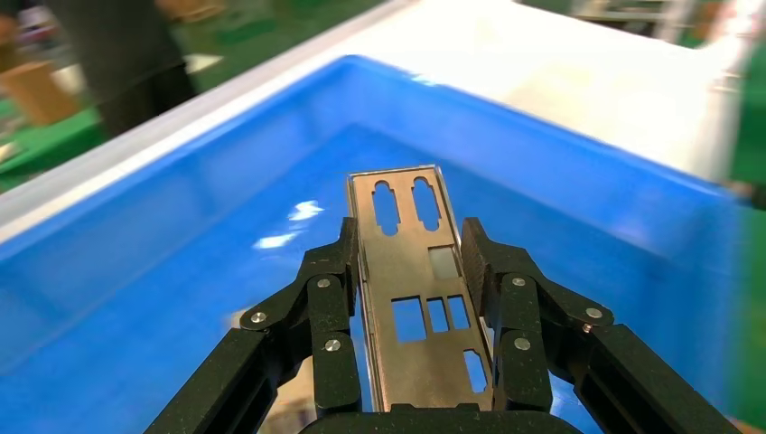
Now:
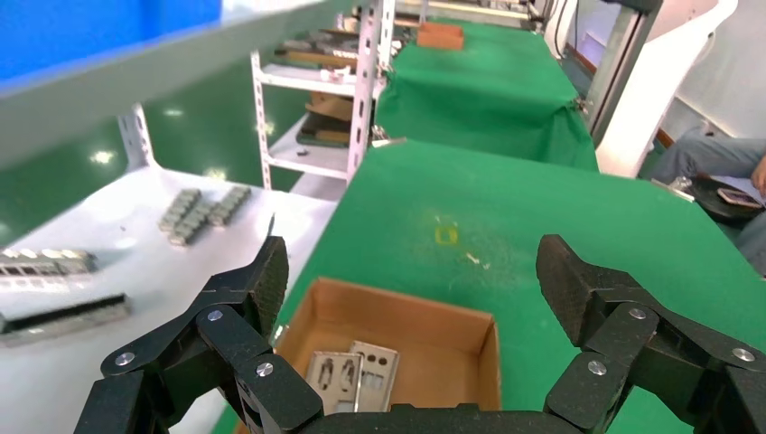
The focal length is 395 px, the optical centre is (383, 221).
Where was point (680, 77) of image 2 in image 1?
out of view
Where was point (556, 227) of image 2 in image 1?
out of view
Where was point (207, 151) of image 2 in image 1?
hidden
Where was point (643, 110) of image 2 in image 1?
out of view
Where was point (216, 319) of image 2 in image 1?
on the gripper
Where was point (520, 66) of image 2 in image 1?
out of view
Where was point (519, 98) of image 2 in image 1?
out of view
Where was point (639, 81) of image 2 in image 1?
out of view
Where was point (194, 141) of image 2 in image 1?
hidden
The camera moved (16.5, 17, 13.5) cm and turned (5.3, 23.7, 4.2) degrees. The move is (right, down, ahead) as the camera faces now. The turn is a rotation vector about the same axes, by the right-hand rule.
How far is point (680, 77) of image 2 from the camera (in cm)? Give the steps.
Match in image 1: out of view, so can't triangulate
Depth ≈ 149.6 cm
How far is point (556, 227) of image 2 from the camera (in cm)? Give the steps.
Match in image 1: out of view, so can't triangulate
Depth ≈ 58.4 cm
